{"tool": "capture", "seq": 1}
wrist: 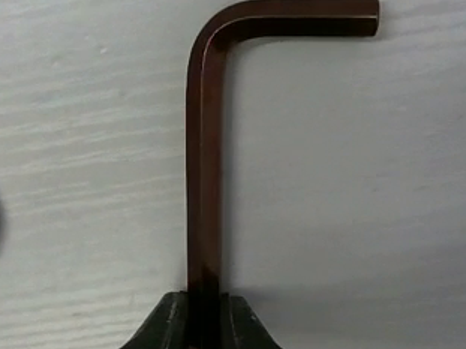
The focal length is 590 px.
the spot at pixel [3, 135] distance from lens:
14.2 cm
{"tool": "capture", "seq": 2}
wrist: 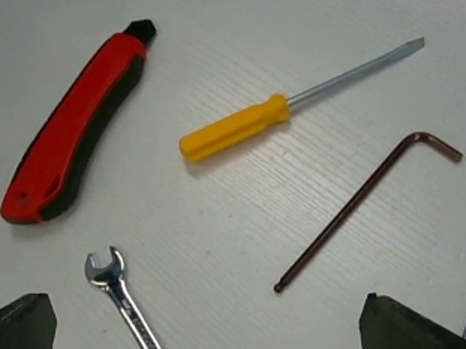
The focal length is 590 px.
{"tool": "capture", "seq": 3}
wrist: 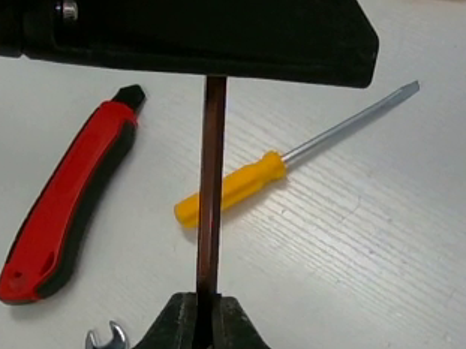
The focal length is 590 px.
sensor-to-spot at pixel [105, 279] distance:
34.0 cm
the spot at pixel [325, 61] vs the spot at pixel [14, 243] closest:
The spot at pixel [325, 61]
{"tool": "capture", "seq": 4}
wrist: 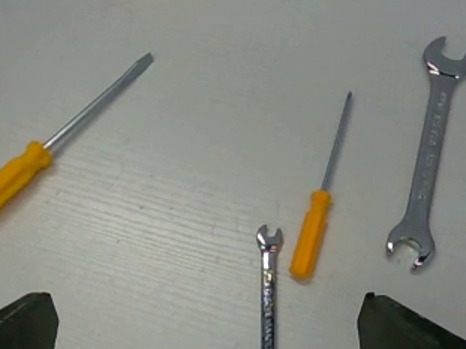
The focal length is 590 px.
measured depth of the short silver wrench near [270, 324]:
30.3 cm
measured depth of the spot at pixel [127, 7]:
41.0 cm
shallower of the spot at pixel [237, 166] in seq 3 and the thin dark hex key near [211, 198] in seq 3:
The thin dark hex key near [211, 198] in seq 3
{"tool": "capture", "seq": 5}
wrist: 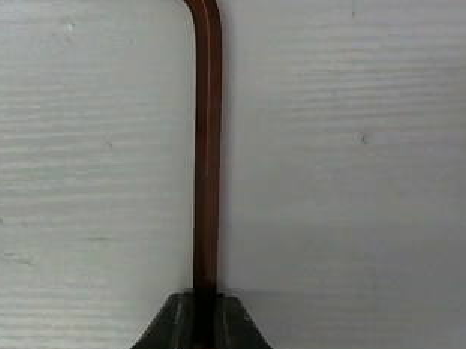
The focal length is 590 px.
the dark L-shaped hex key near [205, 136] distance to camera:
13.7 cm
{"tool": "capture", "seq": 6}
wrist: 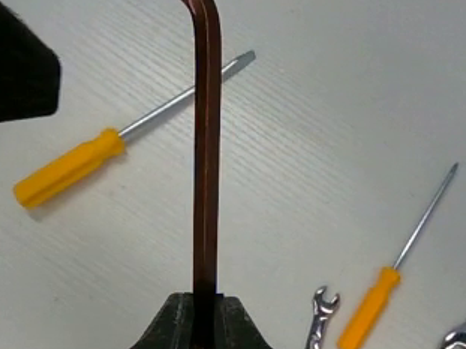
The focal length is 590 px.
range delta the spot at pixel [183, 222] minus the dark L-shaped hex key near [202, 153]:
19.5 cm
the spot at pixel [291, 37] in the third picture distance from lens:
13.3 cm
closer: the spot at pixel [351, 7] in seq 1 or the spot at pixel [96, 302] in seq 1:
The spot at pixel [351, 7] in seq 1
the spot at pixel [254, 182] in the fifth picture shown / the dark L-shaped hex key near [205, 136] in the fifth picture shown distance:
1.6 cm
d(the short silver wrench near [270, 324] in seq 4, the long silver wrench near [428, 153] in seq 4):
13.1 cm
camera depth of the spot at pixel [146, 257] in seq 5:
14.3 cm
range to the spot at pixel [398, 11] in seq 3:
38.1 cm
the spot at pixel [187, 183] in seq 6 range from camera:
33.6 cm
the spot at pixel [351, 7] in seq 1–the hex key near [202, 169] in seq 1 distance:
4.7 cm
